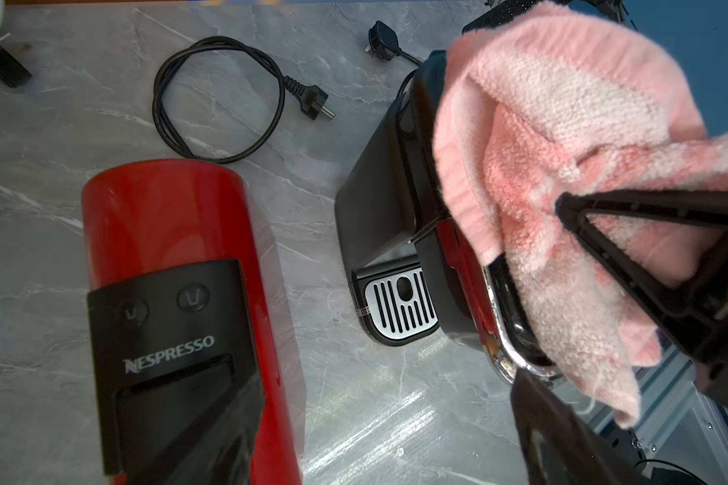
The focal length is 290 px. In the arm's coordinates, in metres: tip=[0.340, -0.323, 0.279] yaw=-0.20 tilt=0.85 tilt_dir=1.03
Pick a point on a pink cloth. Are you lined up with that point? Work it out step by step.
Pink cloth: at (566, 123)
Going straight down, the gripper lands at: (306, 341)
Gap right in the picture ≈ 0.065 m
Gap up in the picture ≈ 0.091 m
Picture right, in the arm's axes = (cos(yaw), sin(yaw)) = (cos(-0.20), sin(-0.20)) = (0.980, -0.199)
Picture up, in the arm's axes = (-sin(yaw), cos(yaw)) = (0.199, 0.980)
Move = gap right * picture right + gap up * picture up = 0.065 * (0.980, -0.199) + 0.091 * (0.199, 0.980) = (0.082, 0.076) m
Goal = tip + move = (0.340, -0.323) + (0.082, 0.076) = (0.422, -0.247) m
Length of the move = sqrt(0.082^2 + 0.076^2) = 0.112 m
Lined up (within 0.02 m)? 0.112 >= 0.02, so no
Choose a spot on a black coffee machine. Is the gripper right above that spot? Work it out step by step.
Black coffee machine: at (383, 200)
Going straight down, the gripper lands at: (306, 341)
Gap right in the picture ≈ 0.035 m
Gap up in the picture ≈ 0.108 m
Picture right, in the arm's axes = (cos(yaw), sin(yaw)) = (cos(-0.20), sin(-0.20)) = (0.980, -0.199)
Picture up, in the arm's axes = (-sin(yaw), cos(yaw)) = (0.199, 0.980)
Move = gap right * picture right + gap up * picture up = 0.035 * (0.980, -0.199) + 0.108 * (0.199, 0.980) = (0.056, 0.099) m
Goal = tip + move = (0.340, -0.323) + (0.056, 0.099) = (0.396, -0.224) m
Length of the move = sqrt(0.056^2 + 0.099^2) = 0.114 m
Lined up (within 0.02 m)? 0.114 >= 0.02, so no
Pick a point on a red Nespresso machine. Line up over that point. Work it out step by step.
Red Nespresso machine: at (162, 217)
Going straight down, the gripper lands at: (306, 341)
Gap right in the picture ≈ -0.094 m
Gap up in the picture ≈ 0.065 m
Picture right, in the arm's axes = (cos(yaw), sin(yaw)) = (cos(-0.20), sin(-0.20)) = (0.980, -0.199)
Picture up, in the arm's axes = (-sin(yaw), cos(yaw)) = (0.199, 0.980)
Move = gap right * picture right + gap up * picture up = -0.094 * (0.980, -0.199) + 0.065 * (0.199, 0.980) = (-0.079, 0.082) m
Goal = tip + move = (0.340, -0.323) + (-0.079, 0.082) = (0.261, -0.241) m
Length of the move = sqrt((-0.079)^2 + 0.082^2) = 0.114 m
Already lined up (within 0.02 m)? 0.114 >= 0.02, so no
